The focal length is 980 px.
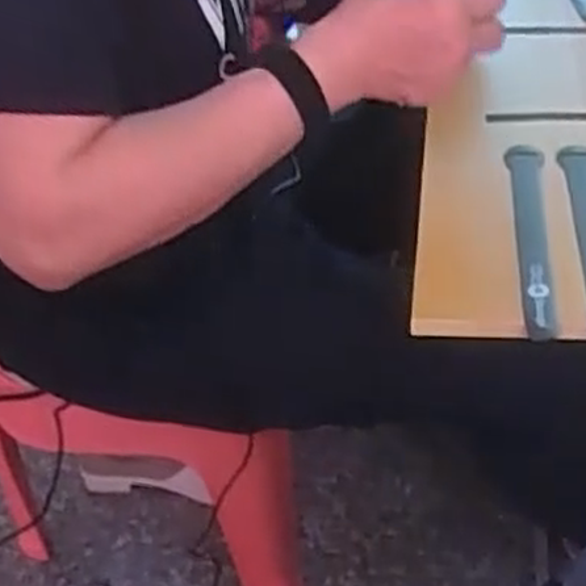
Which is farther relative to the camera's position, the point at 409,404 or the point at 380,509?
the point at 380,509

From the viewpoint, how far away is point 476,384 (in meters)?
0.733

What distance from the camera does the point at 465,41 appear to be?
67.0 centimetres

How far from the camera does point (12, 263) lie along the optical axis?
69.3 centimetres

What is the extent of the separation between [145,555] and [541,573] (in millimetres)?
523

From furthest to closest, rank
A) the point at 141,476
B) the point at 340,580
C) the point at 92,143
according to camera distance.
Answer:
the point at 141,476
the point at 340,580
the point at 92,143

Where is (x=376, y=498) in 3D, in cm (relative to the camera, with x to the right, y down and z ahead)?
(10.4, 25.8, 120.2)

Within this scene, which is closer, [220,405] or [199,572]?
[220,405]

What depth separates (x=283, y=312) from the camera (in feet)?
2.593

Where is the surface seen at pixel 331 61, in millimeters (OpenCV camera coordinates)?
(28, -158, 690)

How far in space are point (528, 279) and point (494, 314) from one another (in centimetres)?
3.6

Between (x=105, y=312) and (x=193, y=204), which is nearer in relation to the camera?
(x=193, y=204)

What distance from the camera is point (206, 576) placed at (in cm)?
116.4

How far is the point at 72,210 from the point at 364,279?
0.839 feet

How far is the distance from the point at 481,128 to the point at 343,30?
0.167 metres

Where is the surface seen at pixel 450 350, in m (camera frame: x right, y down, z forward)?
(0.119, 0.044, 0.734)

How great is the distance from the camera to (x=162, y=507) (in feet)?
4.218

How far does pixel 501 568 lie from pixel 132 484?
51.9cm

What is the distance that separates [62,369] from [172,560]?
1.430 feet

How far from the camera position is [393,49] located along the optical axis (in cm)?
67.6

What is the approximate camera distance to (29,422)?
38.18 inches

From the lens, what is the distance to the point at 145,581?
1222 millimetres

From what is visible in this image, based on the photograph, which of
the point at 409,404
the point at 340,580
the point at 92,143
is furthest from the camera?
the point at 340,580
